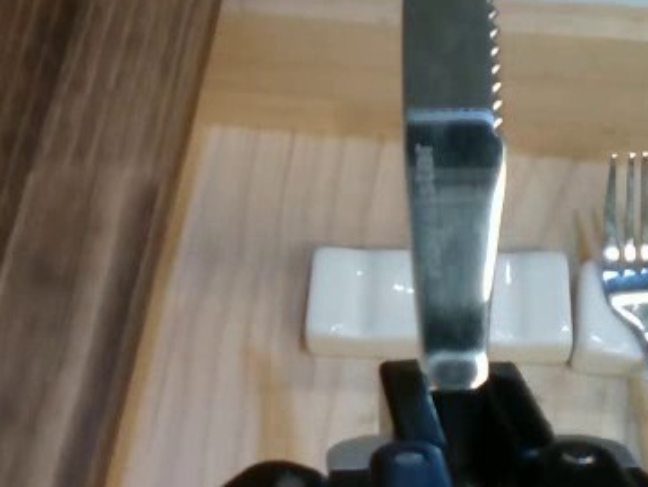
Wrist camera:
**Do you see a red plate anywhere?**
No

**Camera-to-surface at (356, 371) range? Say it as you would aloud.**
Eighteen inches

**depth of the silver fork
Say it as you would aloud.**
Seventeen inches

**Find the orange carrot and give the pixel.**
Can't see any orange carrot

